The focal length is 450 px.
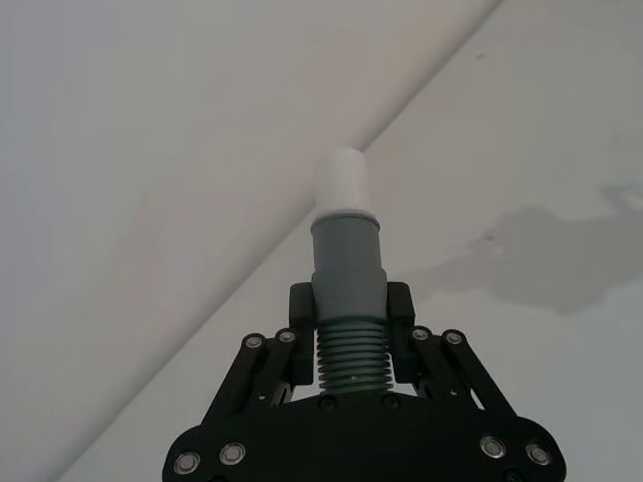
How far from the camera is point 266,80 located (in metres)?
0.374

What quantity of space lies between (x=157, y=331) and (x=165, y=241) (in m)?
0.076

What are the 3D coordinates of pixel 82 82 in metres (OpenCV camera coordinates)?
(-0.135, -0.089, 0.257)

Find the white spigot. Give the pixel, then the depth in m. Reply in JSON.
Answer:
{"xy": [342, 184], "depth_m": 0.156}

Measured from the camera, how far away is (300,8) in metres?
0.382

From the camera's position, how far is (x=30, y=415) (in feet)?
0.981

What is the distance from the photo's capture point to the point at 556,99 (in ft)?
1.548

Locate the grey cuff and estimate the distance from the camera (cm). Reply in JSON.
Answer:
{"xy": [346, 258], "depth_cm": 14.7}

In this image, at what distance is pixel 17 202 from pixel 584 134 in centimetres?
46.4

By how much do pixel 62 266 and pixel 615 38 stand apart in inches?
24.19

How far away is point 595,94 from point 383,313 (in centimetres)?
45.1

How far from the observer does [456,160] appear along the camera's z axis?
43.7cm

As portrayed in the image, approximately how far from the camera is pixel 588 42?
0.528 metres

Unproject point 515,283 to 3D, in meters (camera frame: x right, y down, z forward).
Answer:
(0.145, 0.032, 0.330)

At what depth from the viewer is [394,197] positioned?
1.372 ft

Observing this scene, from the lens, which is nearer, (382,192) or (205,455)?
(205,455)

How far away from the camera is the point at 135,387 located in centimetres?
34.9

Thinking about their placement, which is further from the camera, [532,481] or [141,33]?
[141,33]

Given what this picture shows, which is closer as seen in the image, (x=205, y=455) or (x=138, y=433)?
(x=205, y=455)
